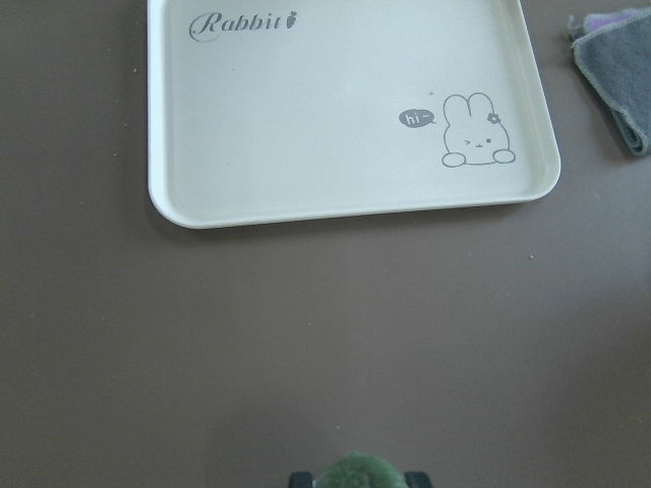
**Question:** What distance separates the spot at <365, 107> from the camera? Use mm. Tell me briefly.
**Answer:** The spot at <365, 107> is at a depth of 372 millimeters.

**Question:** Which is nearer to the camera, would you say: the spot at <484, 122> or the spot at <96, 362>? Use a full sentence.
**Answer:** Comparing the spot at <484, 122> with the spot at <96, 362>, the nearer to the camera is the spot at <96, 362>.

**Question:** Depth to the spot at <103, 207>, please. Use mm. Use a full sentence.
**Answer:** The distance from the camera to the spot at <103, 207> is 333 millimeters.

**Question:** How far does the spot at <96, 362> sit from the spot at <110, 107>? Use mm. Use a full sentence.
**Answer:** The spot at <96, 362> lies at a distance from the spot at <110, 107> of about 187 millimeters.

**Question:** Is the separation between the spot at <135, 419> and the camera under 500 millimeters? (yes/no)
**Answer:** yes

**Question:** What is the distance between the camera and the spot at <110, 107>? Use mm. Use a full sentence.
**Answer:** Seen from the camera, the spot at <110, 107> lies at a depth of 355 millimeters.

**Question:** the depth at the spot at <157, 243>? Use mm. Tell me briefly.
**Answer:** The spot at <157, 243> sits 330 millimeters from the camera.

